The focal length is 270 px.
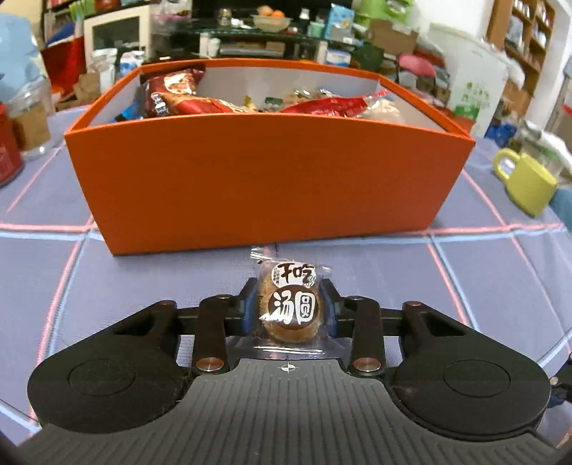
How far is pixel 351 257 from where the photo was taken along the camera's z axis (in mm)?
209

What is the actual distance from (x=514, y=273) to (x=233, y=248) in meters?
0.304

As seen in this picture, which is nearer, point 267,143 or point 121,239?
point 267,143

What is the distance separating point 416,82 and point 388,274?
167.2cm

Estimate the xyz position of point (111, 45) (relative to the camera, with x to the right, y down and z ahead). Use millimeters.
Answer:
(-1142, -1132, 1106)

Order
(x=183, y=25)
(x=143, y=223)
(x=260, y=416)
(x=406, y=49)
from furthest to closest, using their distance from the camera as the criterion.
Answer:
(x=406, y=49) → (x=183, y=25) → (x=143, y=223) → (x=260, y=416)

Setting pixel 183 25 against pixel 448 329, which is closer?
pixel 448 329

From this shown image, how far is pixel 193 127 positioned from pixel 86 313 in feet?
0.477

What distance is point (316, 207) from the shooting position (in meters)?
0.183

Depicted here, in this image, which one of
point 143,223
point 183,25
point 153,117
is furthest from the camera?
point 183,25

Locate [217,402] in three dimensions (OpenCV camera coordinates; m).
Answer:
(-0.017, 0.040, 0.048)

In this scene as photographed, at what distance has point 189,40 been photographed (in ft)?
4.134

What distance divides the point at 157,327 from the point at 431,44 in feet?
6.486

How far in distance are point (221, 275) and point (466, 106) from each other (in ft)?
6.401

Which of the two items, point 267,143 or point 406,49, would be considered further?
point 406,49

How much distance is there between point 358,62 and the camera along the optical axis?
129.1 cm

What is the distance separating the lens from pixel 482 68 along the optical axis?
127.7 centimetres

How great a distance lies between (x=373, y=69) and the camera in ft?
4.251

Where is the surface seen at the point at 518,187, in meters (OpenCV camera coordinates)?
(0.376, -0.060, 0.318)

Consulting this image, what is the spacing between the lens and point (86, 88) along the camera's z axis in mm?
1009

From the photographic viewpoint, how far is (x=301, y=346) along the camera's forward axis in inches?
4.91

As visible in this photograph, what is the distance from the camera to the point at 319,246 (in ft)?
0.699

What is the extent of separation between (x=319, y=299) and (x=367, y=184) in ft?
0.293
